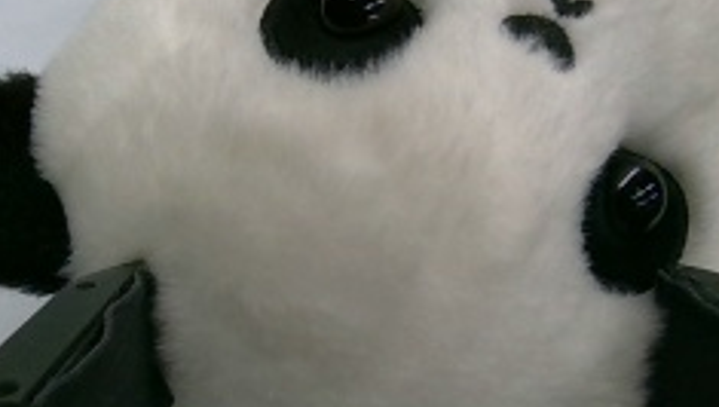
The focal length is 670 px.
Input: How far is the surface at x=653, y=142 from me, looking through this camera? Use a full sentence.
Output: The z-distance from the camera to the surface at x=653, y=142 is 11.0cm.
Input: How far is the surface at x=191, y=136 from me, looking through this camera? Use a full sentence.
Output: The z-distance from the camera to the surface at x=191, y=136 is 9.8cm.
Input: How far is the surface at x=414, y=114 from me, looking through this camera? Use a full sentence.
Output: The z-distance from the camera to the surface at x=414, y=114 is 9.4cm.
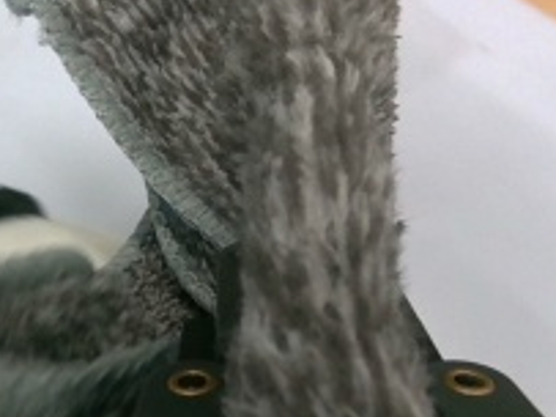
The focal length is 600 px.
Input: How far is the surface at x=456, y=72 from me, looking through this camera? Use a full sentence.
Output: The z-distance from the camera to the surface at x=456, y=72 is 29.2cm.
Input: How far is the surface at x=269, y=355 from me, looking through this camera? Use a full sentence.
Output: The z-distance from the camera to the surface at x=269, y=355 is 6.5cm.
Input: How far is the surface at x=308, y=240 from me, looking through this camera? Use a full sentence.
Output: The z-distance from the camera to the surface at x=308, y=240 is 7.0cm.
